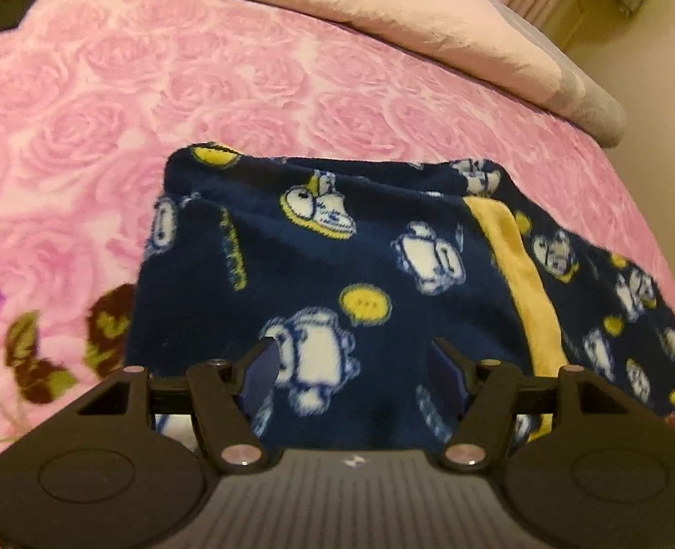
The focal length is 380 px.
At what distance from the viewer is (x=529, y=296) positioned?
0.885 ft

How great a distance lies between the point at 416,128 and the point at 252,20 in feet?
0.987

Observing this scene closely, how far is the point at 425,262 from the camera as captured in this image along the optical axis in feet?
0.842

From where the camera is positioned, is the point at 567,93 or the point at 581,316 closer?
the point at 581,316

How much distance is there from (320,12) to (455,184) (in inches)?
16.94

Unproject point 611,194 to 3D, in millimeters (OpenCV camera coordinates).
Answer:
(575, -162, 643)

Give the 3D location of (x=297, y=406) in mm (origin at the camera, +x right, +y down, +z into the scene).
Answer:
(-20, 65, 181)

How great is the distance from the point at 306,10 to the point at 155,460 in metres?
0.664

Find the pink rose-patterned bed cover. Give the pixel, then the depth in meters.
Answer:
(105, 94), 0.294 meters

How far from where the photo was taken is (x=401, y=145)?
1.371 feet

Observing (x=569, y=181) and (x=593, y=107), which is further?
(x=593, y=107)

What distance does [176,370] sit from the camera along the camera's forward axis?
6.61 inches

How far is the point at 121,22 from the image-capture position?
36.7 centimetres

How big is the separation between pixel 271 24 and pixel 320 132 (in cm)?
26.9

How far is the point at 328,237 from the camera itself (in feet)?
0.792

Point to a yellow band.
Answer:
(525,285)

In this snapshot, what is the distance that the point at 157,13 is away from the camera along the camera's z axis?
0.404 meters

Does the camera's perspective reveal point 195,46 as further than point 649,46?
No

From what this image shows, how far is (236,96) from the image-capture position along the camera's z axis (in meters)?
0.359
